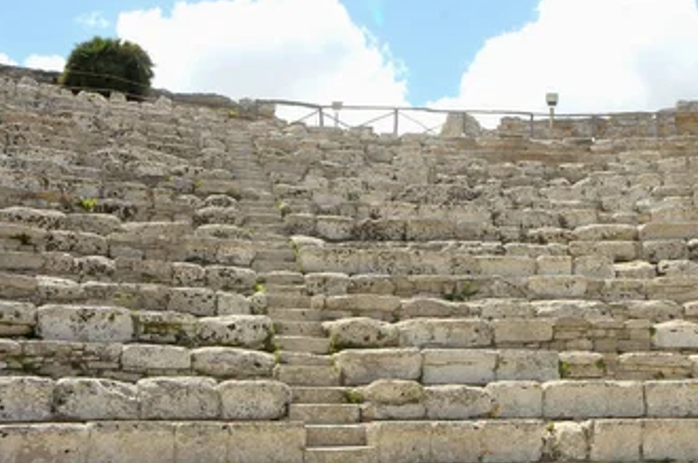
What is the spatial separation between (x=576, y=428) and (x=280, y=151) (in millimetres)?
8462

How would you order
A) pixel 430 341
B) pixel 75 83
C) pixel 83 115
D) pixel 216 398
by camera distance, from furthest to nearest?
pixel 75 83 > pixel 83 115 > pixel 430 341 > pixel 216 398

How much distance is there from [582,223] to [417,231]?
2516 mm

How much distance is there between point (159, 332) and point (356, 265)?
286cm

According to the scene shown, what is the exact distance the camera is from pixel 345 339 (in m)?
8.79

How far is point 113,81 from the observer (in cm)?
2448

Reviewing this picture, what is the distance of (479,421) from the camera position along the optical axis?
7744 mm

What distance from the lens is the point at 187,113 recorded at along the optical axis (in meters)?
17.1

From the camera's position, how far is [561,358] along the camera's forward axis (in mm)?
8653

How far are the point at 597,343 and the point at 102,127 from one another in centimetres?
852

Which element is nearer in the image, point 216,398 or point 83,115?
point 216,398

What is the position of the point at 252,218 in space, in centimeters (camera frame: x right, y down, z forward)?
(-120, -15, 1146)

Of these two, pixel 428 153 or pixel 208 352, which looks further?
pixel 428 153

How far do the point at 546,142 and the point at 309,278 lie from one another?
9634 mm

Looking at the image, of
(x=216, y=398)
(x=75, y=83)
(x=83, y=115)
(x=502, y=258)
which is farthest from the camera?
(x=75, y=83)

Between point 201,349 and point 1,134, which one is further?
point 1,134

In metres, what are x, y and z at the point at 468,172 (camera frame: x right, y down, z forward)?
(2.01, -0.99, 14.80)

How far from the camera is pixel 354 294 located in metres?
9.64

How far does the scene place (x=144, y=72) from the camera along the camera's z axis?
25.3 m

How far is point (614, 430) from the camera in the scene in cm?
757

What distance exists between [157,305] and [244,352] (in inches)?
44.0

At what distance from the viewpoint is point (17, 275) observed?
8486 mm

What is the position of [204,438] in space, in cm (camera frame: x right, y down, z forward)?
(-113, 163, 704)
